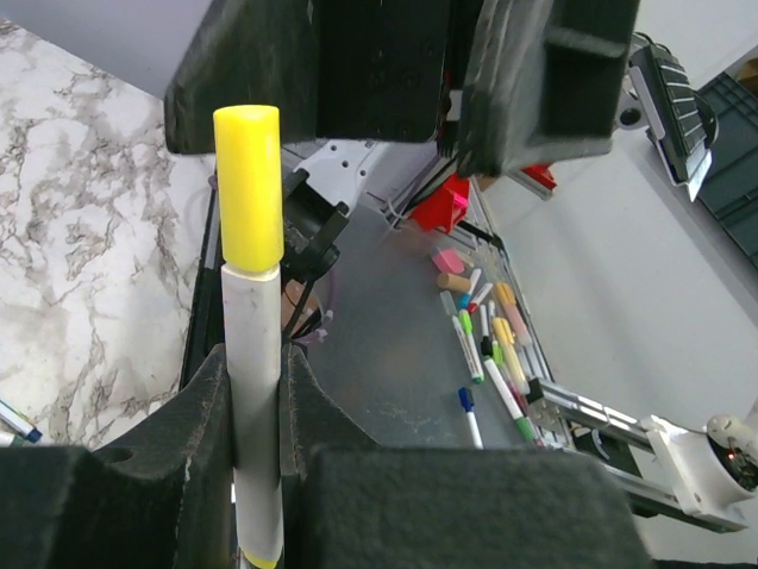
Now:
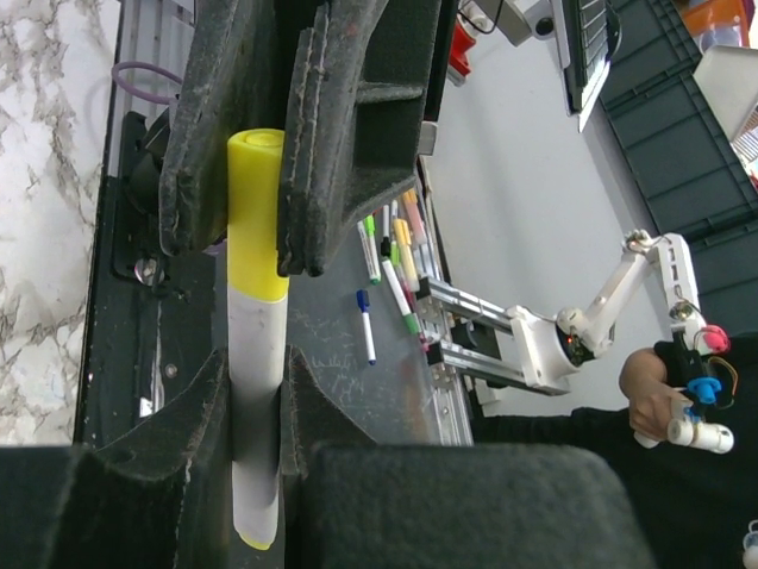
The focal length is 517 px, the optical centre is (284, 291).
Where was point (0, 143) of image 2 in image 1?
[112, 237]
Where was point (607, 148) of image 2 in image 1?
[728, 257]
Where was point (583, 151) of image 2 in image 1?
[700, 262]
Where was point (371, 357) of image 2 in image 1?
hidden
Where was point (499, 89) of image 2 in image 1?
[590, 210]
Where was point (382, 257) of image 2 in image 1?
[484, 356]
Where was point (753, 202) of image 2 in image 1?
out of view
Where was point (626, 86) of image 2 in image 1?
[736, 193]
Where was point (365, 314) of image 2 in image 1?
[471, 414]
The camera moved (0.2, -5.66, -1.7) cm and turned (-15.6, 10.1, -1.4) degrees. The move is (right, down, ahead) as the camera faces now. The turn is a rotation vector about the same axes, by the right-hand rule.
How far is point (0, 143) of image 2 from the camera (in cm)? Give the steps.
Match in image 1: (112, 237)
Lens distortion: small
Corrected for the turn = (112, 237) rotated by (15.6, -10.1, 1.4) degrees = (-11, 69)
Shift in y = 69 - 143 = -74 px
Pixels from centre = 69 - 291 = -222 px
Depth = (focal length × move down - pixels from centre × move ahead) / shift = (517 × (-5.66) - (-222) × (-1.7)) / (-74) = (-2926.22 - 377.4) / (-74) = -3303.62 / (-74) = 44.6 cm
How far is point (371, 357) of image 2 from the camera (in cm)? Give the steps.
Match in image 1: hidden, so can't triangulate
Depth ≈ 67.9 cm
